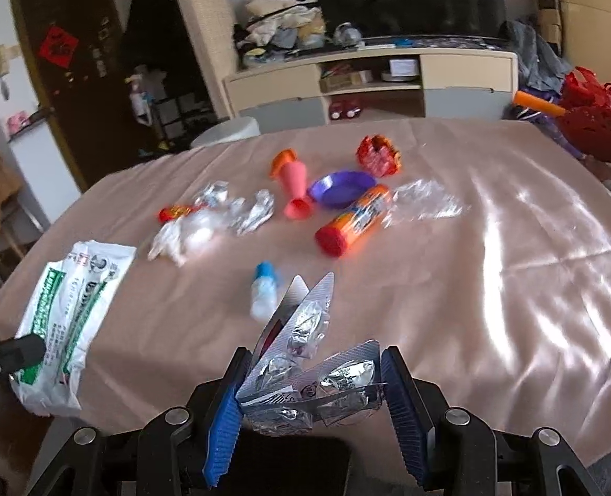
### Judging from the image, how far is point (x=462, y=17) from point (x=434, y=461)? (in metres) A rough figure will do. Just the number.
2.06

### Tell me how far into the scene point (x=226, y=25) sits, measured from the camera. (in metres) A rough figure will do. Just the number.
1.54

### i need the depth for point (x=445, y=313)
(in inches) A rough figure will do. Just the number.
8

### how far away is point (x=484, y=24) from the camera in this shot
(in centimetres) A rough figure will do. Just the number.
132

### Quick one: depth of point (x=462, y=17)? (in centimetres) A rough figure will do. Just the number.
133

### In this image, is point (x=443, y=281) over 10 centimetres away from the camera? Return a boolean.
true

